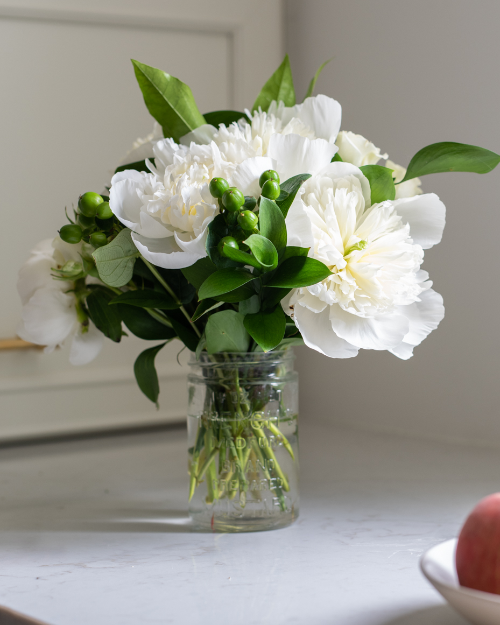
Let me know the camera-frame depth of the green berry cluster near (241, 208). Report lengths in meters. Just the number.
0.745
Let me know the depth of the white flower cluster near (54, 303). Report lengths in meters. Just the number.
0.837
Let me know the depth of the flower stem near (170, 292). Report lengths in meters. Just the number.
0.817
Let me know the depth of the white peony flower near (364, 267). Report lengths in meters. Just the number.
0.732
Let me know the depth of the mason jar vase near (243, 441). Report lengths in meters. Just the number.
0.822
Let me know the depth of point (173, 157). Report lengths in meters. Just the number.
0.771
